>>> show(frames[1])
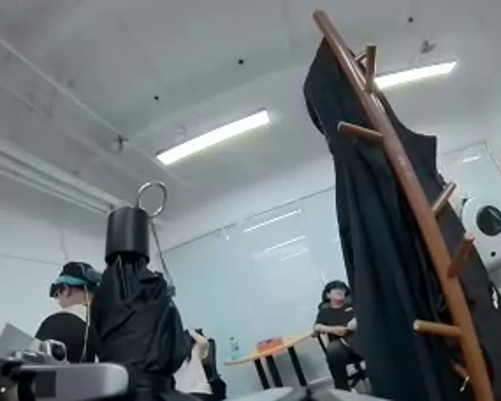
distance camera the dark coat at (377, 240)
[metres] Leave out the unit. 0.49
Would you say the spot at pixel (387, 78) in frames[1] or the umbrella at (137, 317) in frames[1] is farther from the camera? spot at pixel (387, 78) in frames[1]
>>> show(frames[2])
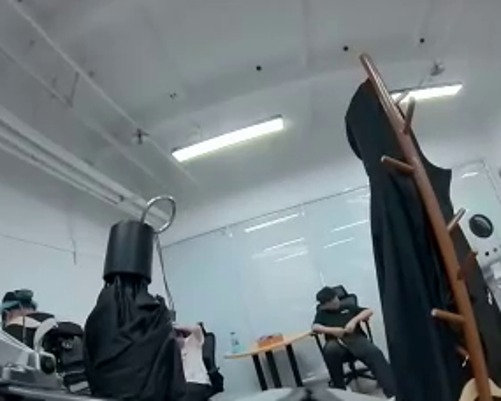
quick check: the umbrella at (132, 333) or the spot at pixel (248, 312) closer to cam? umbrella at (132, 333)
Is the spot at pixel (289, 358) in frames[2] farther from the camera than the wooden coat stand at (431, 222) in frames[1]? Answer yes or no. yes
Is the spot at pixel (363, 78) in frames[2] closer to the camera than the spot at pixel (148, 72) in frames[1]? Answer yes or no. no
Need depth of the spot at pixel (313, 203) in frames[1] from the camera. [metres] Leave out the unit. 3.60
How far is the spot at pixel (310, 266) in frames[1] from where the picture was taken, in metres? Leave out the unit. 3.29
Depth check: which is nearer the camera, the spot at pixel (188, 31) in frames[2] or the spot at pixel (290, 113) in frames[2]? spot at pixel (188, 31) in frames[2]
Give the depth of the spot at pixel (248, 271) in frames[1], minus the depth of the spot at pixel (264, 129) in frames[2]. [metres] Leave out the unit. 0.53
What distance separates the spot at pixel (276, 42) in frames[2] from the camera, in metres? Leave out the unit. 2.99
